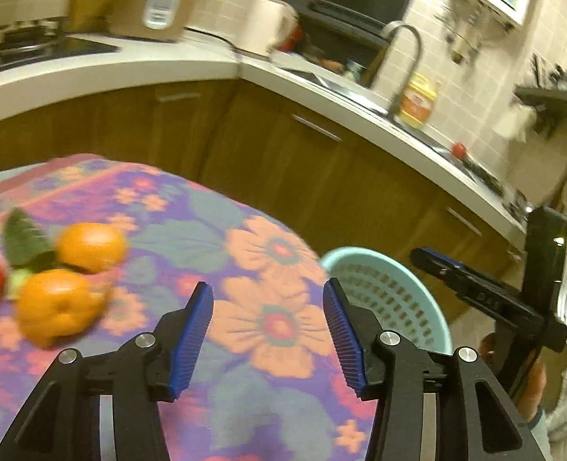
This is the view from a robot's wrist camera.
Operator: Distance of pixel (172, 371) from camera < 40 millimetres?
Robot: no
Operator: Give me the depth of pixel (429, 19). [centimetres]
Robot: 80.0 centimetres
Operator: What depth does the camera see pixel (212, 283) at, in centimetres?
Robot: 24.2 centimetres
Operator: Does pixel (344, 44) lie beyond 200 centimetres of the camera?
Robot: no
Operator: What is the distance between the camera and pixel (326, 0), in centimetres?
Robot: 96.6 centimetres
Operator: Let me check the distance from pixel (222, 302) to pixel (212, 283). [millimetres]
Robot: 21 millimetres
